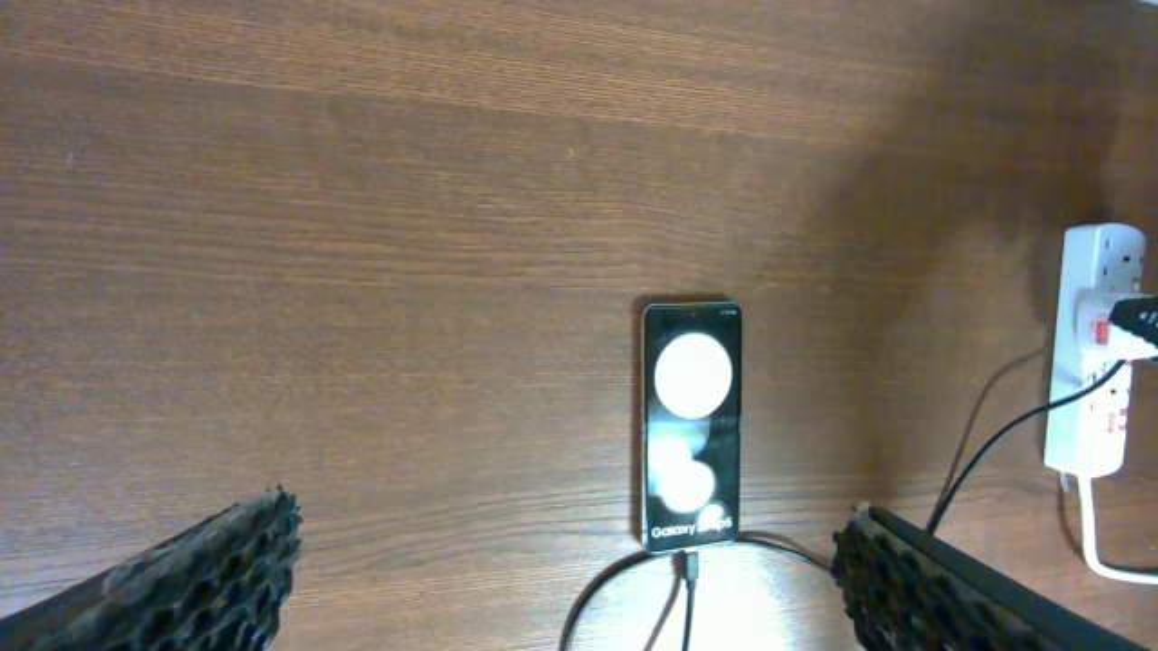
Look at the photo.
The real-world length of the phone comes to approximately 162mm.
